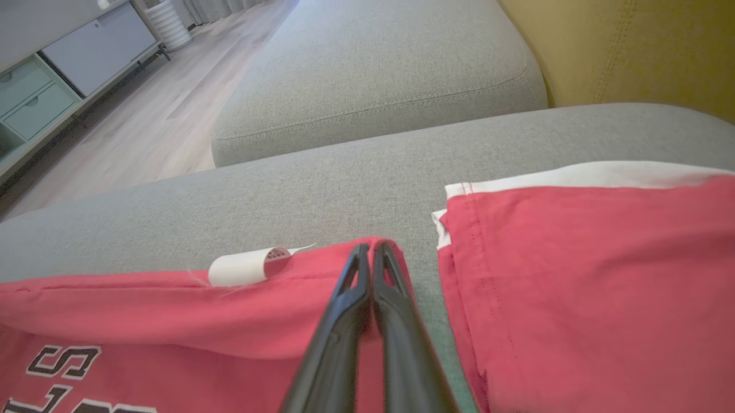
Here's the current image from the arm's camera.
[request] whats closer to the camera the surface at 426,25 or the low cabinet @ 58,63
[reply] the surface at 426,25
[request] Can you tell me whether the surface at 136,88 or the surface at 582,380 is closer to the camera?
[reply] the surface at 582,380
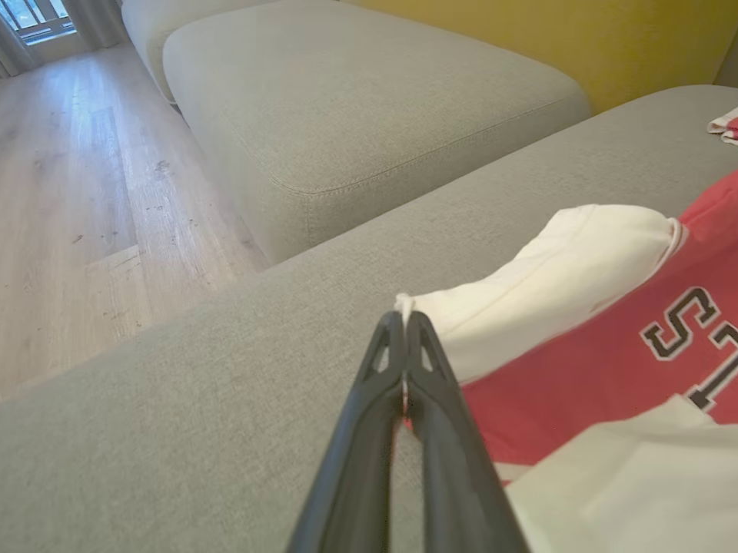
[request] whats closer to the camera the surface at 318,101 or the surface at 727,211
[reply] the surface at 727,211
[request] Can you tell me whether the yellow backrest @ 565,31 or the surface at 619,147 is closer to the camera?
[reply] the surface at 619,147
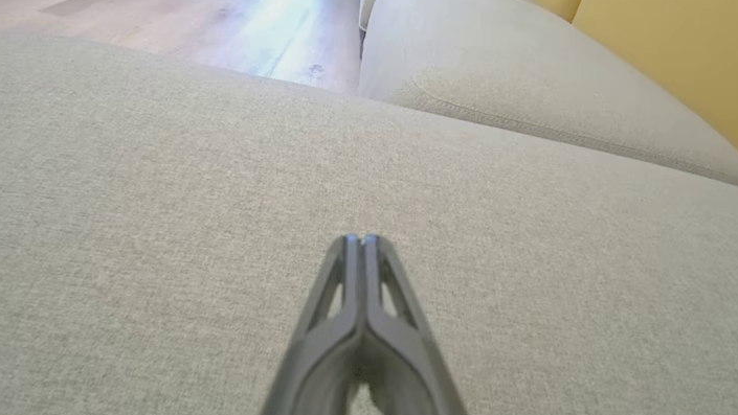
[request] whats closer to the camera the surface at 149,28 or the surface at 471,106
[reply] the surface at 471,106
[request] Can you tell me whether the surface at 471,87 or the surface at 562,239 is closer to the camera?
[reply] the surface at 562,239
